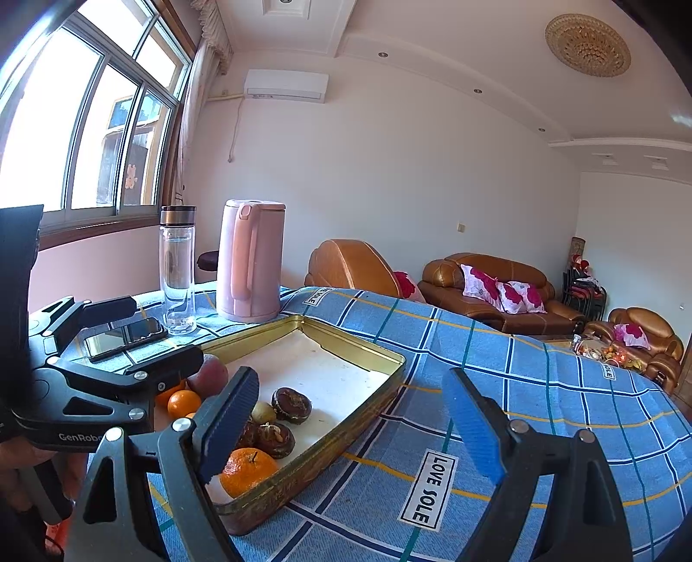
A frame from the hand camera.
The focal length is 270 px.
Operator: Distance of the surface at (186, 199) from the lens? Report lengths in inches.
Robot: 83.5
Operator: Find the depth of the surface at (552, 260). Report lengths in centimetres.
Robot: 314.4
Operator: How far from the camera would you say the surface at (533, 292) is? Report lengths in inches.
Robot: 98.1
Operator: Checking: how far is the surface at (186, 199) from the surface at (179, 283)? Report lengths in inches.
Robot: 93.6
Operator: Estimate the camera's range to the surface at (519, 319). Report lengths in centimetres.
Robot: 213.6
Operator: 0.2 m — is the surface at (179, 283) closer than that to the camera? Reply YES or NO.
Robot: NO
